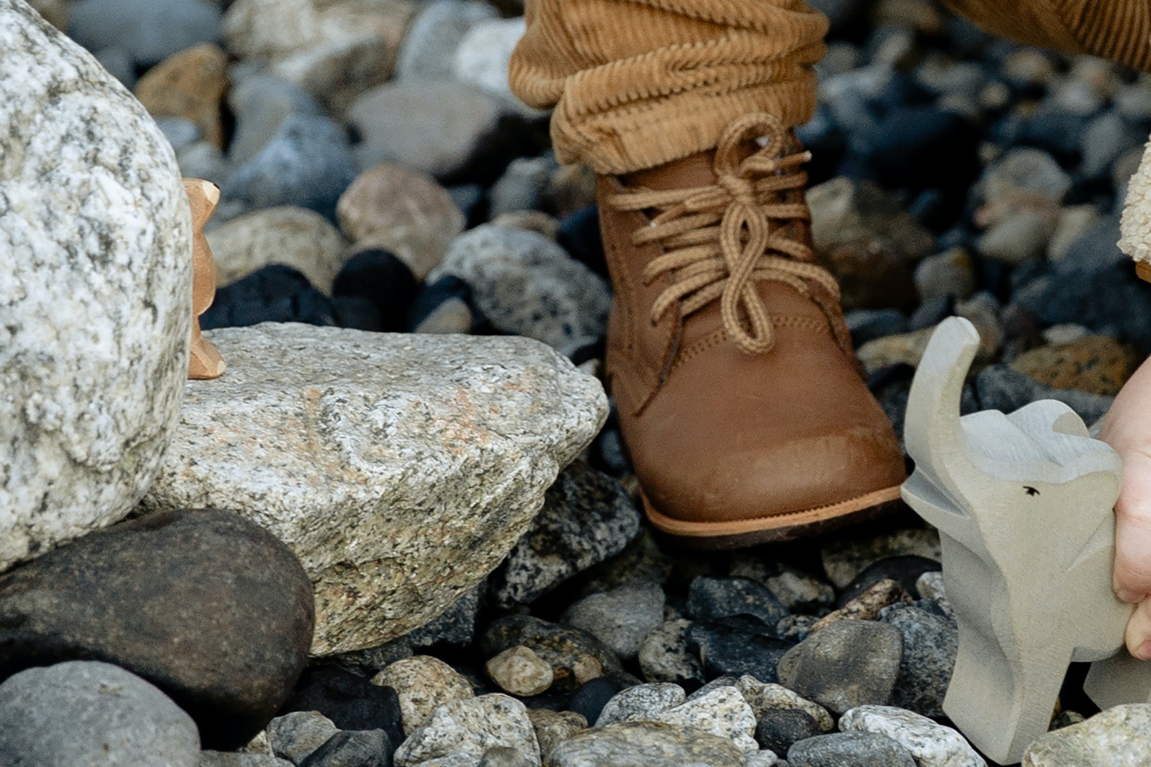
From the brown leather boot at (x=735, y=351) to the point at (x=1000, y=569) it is 17.2 cm.
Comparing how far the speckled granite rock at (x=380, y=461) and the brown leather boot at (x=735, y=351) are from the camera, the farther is the brown leather boot.
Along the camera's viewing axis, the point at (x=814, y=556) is 74.2 cm out.
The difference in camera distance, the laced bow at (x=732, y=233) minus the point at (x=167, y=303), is 17.3 cm.
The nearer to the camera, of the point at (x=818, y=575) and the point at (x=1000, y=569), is the point at (x=1000, y=569).
